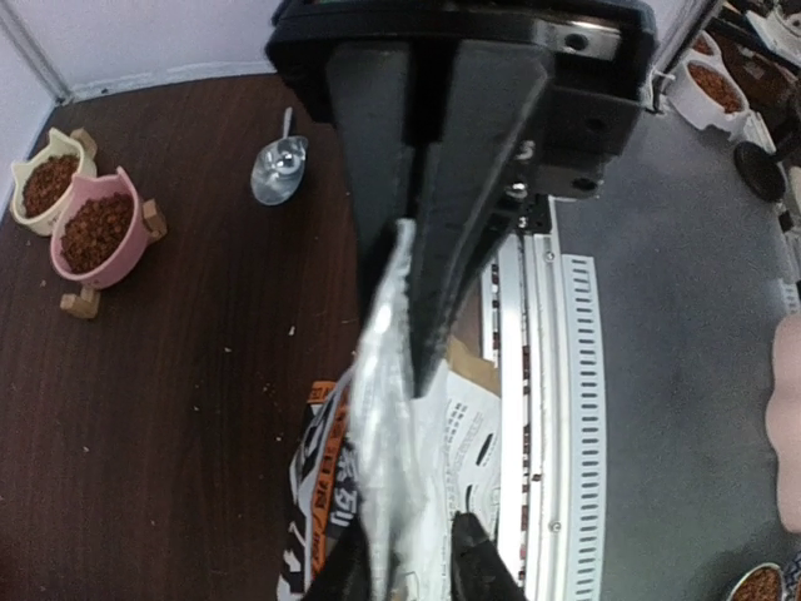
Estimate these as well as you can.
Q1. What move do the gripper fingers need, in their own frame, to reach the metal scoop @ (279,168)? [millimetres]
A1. left by 146 / up by 56 / forward by 380

